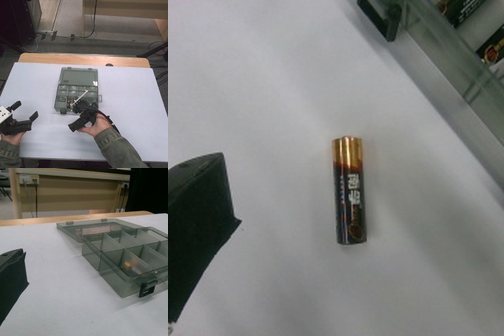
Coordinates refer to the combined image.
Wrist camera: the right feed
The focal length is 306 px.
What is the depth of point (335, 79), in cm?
15.7
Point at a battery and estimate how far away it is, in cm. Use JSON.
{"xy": [349, 189], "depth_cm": 13.9}
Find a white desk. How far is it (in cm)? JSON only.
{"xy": [203, 83], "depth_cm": 16.4}
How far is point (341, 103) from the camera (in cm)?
15.5
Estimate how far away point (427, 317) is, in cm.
14.5
